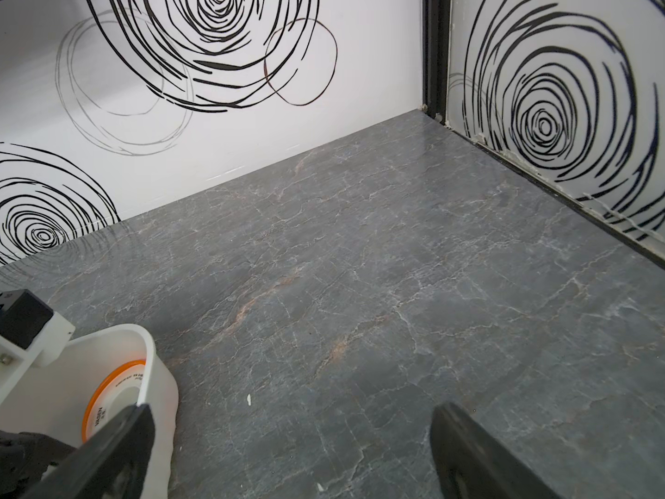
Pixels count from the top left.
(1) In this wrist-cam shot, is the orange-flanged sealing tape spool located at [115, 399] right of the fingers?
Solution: no
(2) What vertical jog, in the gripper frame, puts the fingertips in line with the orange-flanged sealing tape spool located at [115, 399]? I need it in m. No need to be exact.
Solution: 0.14 m down
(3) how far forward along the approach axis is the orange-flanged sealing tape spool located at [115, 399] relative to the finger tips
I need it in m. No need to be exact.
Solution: roughly 0.12 m
